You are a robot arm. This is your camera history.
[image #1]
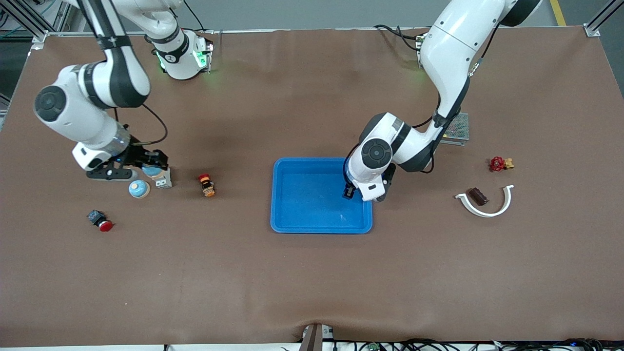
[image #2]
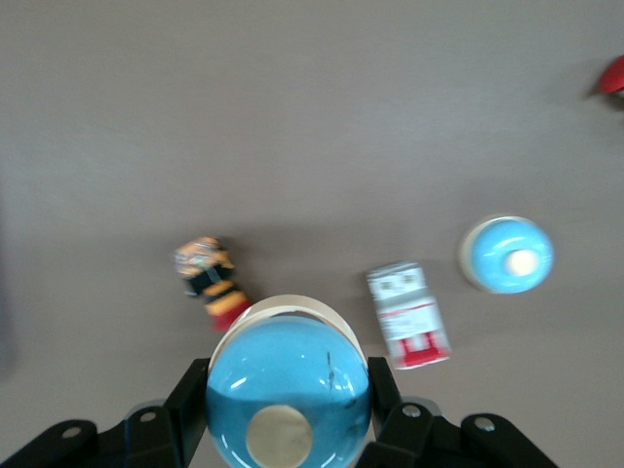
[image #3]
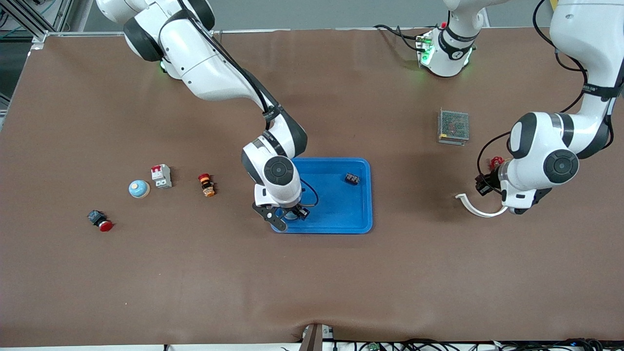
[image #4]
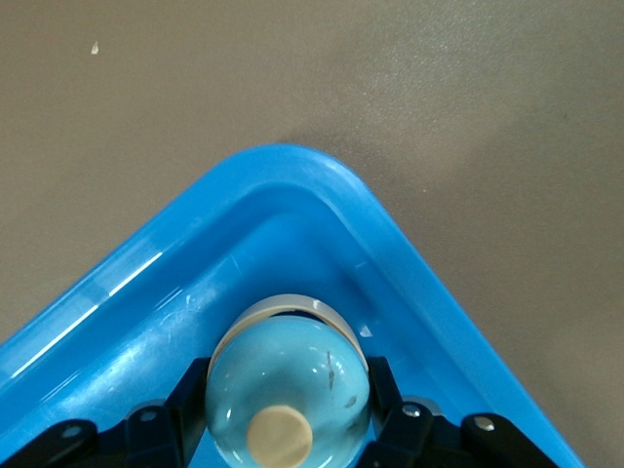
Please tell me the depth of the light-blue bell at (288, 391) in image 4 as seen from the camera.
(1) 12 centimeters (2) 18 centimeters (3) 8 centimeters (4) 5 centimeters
1
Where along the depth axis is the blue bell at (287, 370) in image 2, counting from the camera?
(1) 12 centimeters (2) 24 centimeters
1
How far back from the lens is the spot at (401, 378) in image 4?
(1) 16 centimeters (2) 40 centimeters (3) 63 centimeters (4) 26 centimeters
1
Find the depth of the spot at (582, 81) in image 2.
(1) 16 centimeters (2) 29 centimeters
2
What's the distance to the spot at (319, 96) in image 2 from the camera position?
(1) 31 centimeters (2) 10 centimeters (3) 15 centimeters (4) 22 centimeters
1
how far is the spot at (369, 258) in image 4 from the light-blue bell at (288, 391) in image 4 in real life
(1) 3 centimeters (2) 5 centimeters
2
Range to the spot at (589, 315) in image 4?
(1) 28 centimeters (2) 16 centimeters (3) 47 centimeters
2
